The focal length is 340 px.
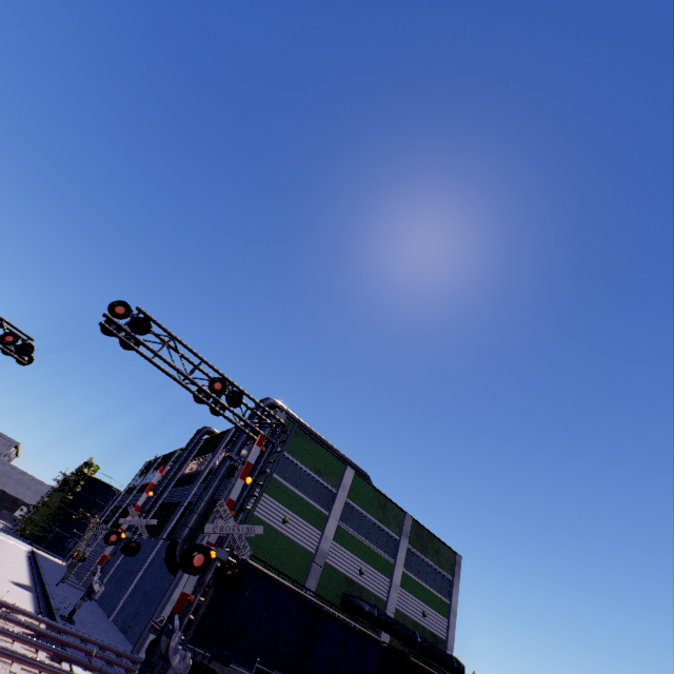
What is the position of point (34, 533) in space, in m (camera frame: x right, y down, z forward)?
(-49.78, 32.29, 55.41)

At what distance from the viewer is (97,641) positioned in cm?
1415

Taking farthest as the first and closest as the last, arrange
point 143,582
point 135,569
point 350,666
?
point 135,569, point 143,582, point 350,666

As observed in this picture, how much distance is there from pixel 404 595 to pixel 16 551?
40.6 metres

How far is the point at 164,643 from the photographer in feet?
29.3

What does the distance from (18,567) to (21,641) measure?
943 inches

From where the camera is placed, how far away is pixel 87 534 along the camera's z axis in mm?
34125

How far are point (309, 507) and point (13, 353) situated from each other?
20.4 m

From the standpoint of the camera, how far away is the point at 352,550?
26406 mm

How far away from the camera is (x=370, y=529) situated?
2836cm

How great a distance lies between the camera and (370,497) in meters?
29.4

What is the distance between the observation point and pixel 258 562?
2169cm

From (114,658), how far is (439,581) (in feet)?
91.3

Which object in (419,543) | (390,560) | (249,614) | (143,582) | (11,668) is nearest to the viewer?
(11,668)

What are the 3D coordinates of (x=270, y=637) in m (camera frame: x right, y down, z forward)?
(-3.18, 14.32, 16.05)

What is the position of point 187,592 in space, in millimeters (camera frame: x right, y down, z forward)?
(-4128, 7075, 9336)

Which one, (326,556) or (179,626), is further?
(326,556)

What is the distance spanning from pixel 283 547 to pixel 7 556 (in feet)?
85.0

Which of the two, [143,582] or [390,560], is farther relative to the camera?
[390,560]

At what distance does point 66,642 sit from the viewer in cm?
1227

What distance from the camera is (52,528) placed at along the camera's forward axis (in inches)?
2323

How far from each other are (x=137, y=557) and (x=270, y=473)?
22.6 meters

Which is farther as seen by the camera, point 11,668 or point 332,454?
point 332,454
